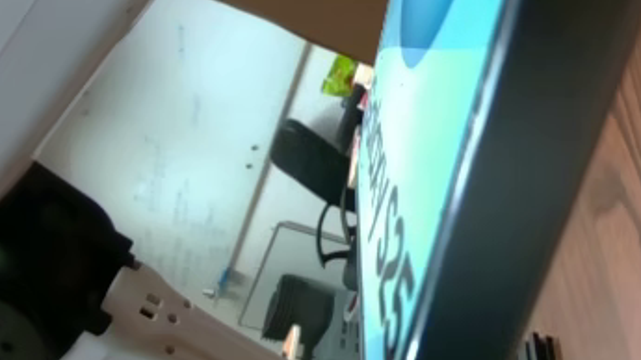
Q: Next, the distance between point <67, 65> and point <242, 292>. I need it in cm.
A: approx. 336.1 cm
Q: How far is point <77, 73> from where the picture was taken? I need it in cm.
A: approx. 24.7 cm
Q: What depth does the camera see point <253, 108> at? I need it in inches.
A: approx. 113.6 in
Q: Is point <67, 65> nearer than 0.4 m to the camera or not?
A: yes
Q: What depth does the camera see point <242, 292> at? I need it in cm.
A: approx. 351.4 cm
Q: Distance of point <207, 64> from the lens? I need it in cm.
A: approx. 279.4 cm
